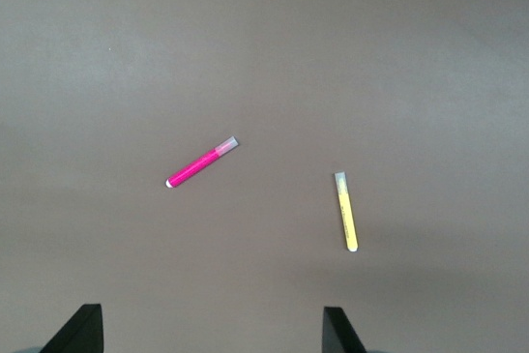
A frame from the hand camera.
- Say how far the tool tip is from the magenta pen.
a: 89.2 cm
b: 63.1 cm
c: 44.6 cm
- c
